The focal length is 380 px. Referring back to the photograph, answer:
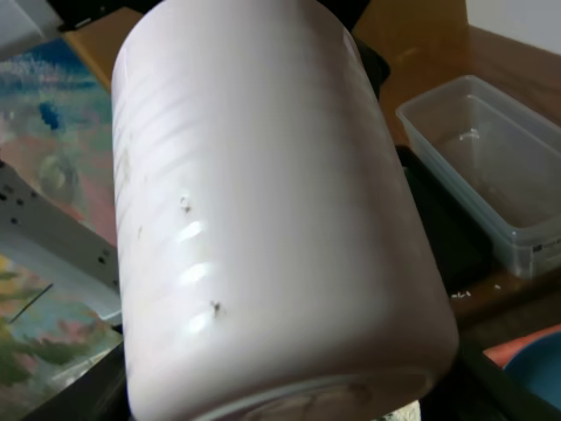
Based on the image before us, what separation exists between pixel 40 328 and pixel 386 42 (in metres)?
1.33

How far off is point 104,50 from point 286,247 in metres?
0.88

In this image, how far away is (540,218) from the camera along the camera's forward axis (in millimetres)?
463

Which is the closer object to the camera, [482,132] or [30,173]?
[482,132]

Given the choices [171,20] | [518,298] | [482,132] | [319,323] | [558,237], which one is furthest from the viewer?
[482,132]

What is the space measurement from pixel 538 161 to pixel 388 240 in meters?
0.52

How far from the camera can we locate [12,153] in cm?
92.9

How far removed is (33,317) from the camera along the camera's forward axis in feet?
3.99

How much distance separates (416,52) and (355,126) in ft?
3.16

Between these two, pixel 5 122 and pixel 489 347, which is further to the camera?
pixel 5 122

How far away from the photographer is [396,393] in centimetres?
7.0

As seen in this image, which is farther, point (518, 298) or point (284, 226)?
point (518, 298)

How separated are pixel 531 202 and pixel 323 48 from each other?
514 mm

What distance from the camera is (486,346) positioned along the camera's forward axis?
0.07 meters

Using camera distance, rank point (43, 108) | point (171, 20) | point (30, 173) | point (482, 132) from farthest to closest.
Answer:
point (30, 173) → point (43, 108) → point (482, 132) → point (171, 20)

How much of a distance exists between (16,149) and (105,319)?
2.340ft

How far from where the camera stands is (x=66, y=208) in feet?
3.31

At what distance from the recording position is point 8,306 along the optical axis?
118.3cm

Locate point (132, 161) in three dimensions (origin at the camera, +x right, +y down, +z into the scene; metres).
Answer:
(-0.030, -0.010, 0.080)

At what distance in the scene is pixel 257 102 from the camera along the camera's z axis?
0.07 m

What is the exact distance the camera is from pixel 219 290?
0.200ft

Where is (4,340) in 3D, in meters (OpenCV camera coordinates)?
(-0.892, 0.422, 1.261)

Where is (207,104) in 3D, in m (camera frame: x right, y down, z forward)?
(-0.014, -0.020, 0.074)
